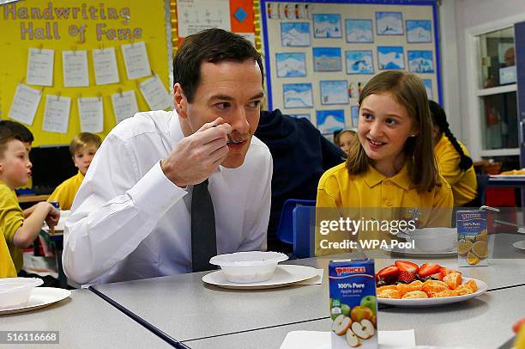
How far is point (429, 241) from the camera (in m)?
1.739
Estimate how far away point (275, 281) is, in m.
1.489
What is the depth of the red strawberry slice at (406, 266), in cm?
132.2
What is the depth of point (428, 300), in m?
1.146
